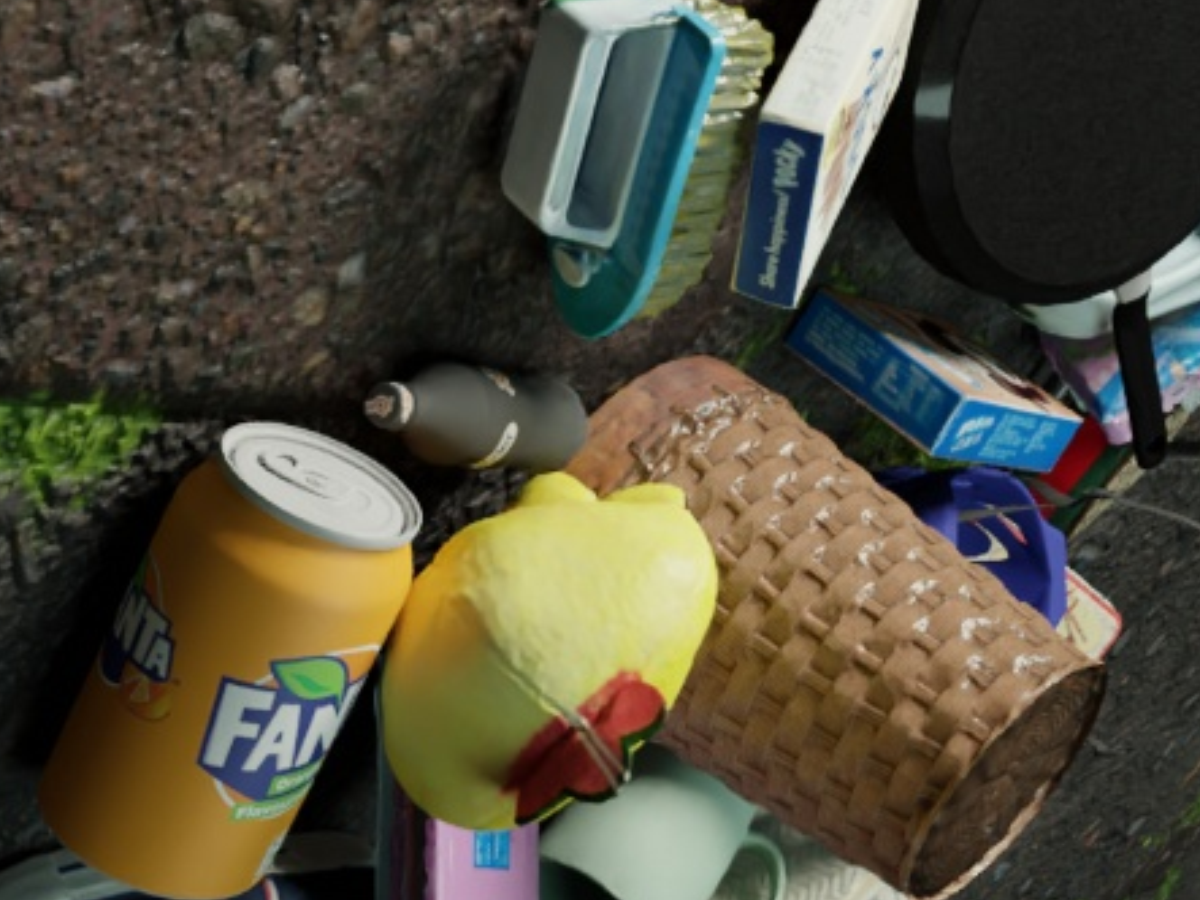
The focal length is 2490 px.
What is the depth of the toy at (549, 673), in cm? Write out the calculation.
Edge pixels: (543, 473), (543, 817)
Actual size ≈ 11.9 cm
Size in the image = 817 − 473 = 344 px
Distance = focal length × actual size ÷ size in the image = 2490 × 11.9 ÷ 344 = 86.1 cm
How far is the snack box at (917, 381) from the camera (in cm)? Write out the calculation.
Edge pixels: (803, 307), (1054, 465)
Actual size ≈ 13.5 cm
Size in the image = √((1054 − 803)² + (465 − 307)²) = 297 px
Distance = focal length × actual size ÷ size in the image = 2490 × 13.5 ÷ 297 = 113.2 cm
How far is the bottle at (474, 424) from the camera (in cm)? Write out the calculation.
Edge pixels: (362, 403), (587, 428)
Actual size ≈ 7.9 cm
Size in the image = √((587 − 362)² + (428 − 403)²) = 226 px
Distance = focal length × actual size ÷ size in the image = 2490 × 7.9 ÷ 226 = 87.0 cm
